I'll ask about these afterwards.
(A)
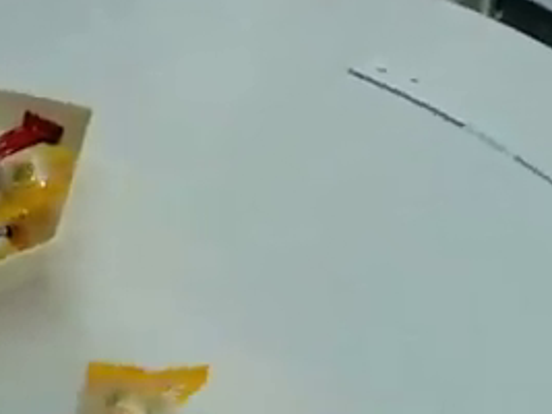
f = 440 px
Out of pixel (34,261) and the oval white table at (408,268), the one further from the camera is the oval white table at (408,268).
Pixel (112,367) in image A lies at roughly 140 millimetres from the camera.
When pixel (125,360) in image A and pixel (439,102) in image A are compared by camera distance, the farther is pixel (439,102) in image A.
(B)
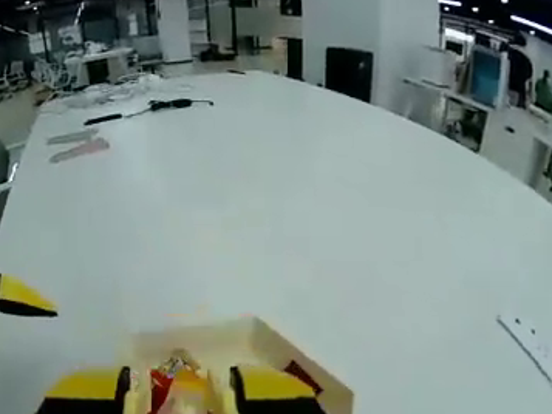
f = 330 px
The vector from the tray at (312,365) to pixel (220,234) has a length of 235 millimetres.
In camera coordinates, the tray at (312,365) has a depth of 245 millimetres.
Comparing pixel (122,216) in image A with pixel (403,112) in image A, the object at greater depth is pixel (403,112) in image A.
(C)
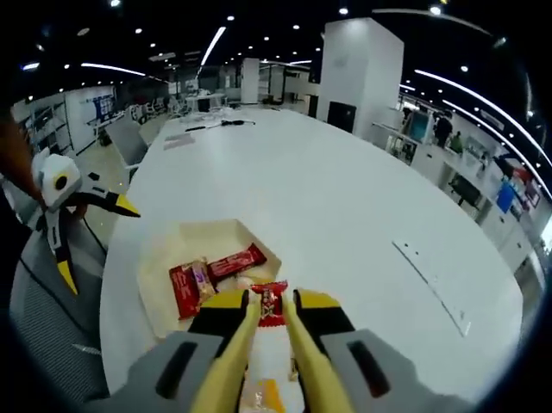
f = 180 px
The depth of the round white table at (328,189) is 472 millimetres.
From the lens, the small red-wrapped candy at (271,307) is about 118 millimetres away.
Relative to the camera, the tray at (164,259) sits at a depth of 255 millimetres.
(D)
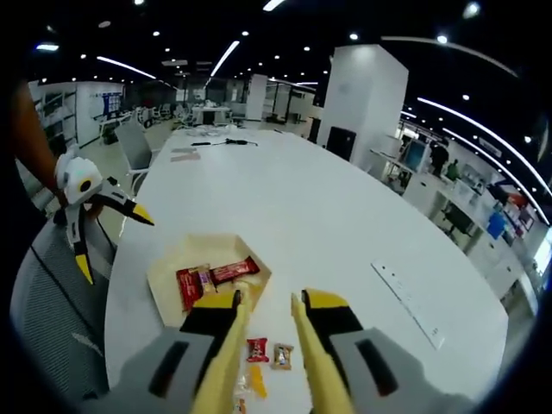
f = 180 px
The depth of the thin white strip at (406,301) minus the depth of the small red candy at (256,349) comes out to 93 millimetres.
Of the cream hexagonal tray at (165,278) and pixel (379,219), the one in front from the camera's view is the cream hexagonal tray at (165,278).
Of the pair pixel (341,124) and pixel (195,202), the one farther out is pixel (341,124).
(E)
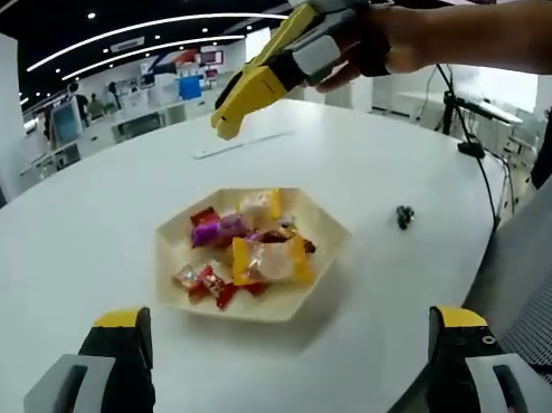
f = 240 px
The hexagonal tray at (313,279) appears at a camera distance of 209 millimetres.
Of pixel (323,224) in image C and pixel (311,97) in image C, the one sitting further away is pixel (311,97) in image C.
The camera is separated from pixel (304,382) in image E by 138 millimetres.
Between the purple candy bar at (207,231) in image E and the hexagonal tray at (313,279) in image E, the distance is 123 millimetres.
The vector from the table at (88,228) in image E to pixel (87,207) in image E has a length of 102 millimetres.
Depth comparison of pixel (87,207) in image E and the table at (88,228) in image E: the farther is pixel (87,207) in image E.
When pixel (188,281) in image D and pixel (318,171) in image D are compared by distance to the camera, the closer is pixel (188,281) in image D.
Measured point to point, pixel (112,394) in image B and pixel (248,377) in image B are 43 millimetres apart.
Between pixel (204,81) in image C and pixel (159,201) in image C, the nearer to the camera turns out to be pixel (159,201) in image C.
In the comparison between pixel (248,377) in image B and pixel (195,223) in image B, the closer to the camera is pixel (248,377) in image B.
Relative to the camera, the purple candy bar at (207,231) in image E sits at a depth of 249 millimetres.
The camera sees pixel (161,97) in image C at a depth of 4511 millimetres.
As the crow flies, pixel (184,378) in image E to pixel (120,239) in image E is 244 millimetres.
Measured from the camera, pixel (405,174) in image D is 2673 millimetres away.
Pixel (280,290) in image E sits 210 millimetres from the camera.
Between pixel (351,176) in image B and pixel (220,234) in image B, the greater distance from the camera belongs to pixel (351,176) in image B.
